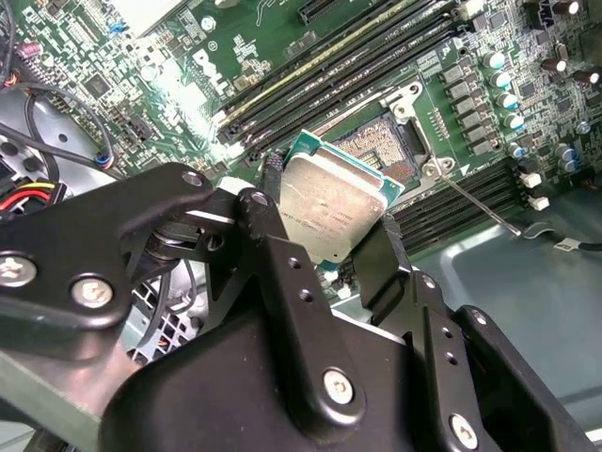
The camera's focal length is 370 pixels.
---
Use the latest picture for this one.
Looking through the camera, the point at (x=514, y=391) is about 9.4 cm away.
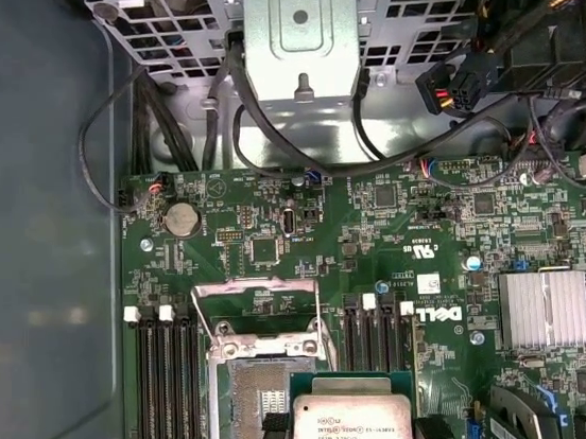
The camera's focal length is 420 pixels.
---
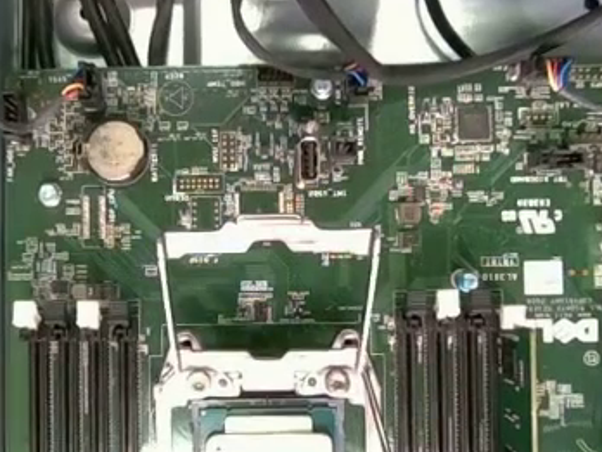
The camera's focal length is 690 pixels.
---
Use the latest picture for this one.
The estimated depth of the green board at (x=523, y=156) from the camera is 24.2 cm.
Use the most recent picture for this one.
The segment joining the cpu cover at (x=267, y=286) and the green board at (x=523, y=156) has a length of 9.8 cm.
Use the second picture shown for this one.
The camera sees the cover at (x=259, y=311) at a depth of 24.9 cm.
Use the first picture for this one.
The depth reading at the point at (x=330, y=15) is 20.2 cm.
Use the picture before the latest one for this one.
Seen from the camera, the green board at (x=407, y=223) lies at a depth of 25.1 cm.
